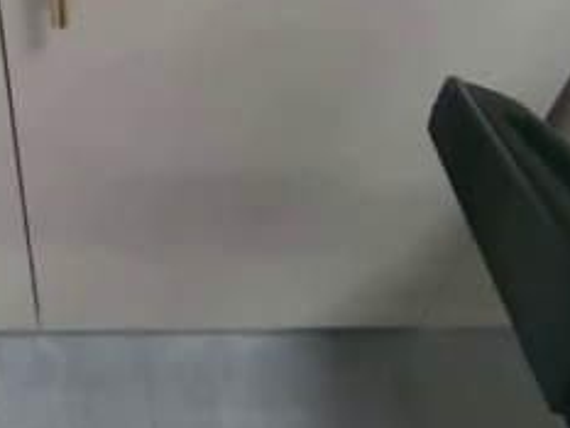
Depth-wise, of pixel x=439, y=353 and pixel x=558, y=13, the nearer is pixel x=558, y=13.
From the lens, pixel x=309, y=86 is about 57.7 centimeters away.
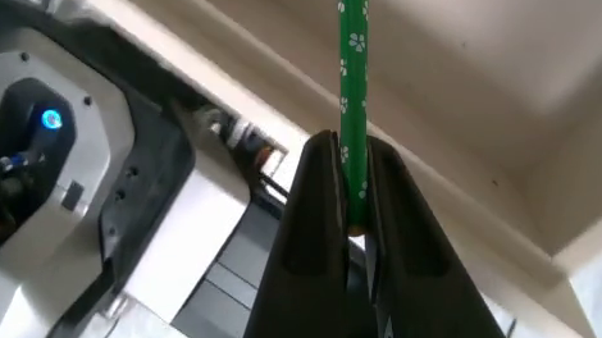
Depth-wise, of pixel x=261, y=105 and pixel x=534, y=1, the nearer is pixel x=261, y=105.
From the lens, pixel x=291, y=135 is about 24.7 centimeters away.
